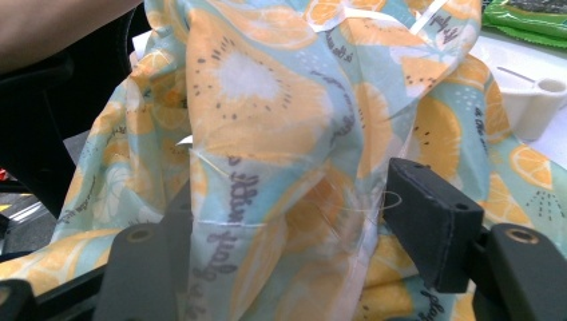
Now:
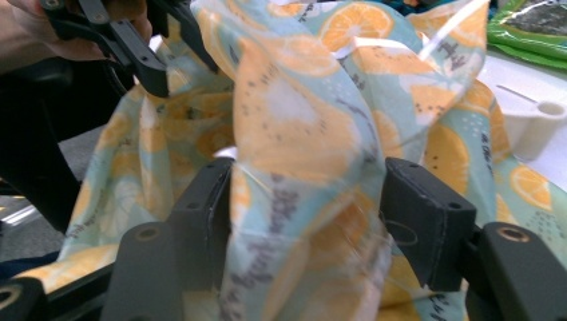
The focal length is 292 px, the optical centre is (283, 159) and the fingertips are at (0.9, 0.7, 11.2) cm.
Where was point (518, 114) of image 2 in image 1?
[517, 92]
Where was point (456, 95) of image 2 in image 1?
[448, 67]
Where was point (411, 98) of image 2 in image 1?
[401, 70]
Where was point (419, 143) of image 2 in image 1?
[408, 116]
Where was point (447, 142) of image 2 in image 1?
[439, 116]
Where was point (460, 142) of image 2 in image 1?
[452, 116]
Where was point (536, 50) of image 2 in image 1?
[538, 30]
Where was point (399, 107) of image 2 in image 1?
[388, 79]
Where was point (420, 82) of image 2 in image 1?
[411, 54]
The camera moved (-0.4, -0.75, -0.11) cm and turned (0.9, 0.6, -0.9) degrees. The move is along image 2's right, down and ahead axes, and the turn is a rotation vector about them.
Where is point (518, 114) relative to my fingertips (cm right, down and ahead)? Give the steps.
Same point in image 1: (517, 92)
Lens distortion: small
Without the rotation = (517, 92) rotated by (-0.9, -0.6, 0.9) degrees = (512, 101)
Disparity in y = 101 − 114 = -13 px
Pixels from centre = 101 − 159 = -58 px
Depth = (focal length × move down − pixels from centre × move ahead) ÷ disparity = (292 × (-0.75) − (-58) × (-0.11)) ÷ (-13) = (-219 − 6.38) ÷ (-13) = -225.38 ÷ (-13) = 17.3 cm
Right of the camera ≈ 14.1 cm
Down from the camera ≈ -2.7 cm
Offset = (right, down, depth) − fingertips = (14.1, -2.7, 17.3) − (0.9, 0.7, 11.2) = (13.2, -3.4, 6.1) cm
Between the fingers? no
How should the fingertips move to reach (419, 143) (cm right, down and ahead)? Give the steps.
Same point in image 1: (408, 116)
Lens distortion: small
Without the rotation = (408, 116) rotated by (-0.9, -0.6, 0.9) degrees = (405, 123)
Disparity in y = 123 − 143 = -20 px
Pixels from centre = 123 − 159 = -36 px
Depth = (focal length × move down − pixels from centre × move ahead) ÷ disparity = (292 × (-0.75) − (-36) × (-0.11)) ÷ (-20) = (-219 − 3.96) ÷ (-20) = -222.96 ÷ (-20) = 11.1 cm
Right of the camera = (x − centre x) × depth ÷ focal length = (419 − 283) × 11.1 ÷ 292 = 5.2 cm
Down from the camera = (y − centre y) × depth ÷ focal length = (143 − 159) × 11.1 ÷ 292 = -0.6 cm
Offset = (right, down, depth) − fingertips = (5.2, -0.6, 11.1) − (0.9, 0.7, 11.2) = (4.3, -1.3, -0.1) cm
Between the fingers? maybe
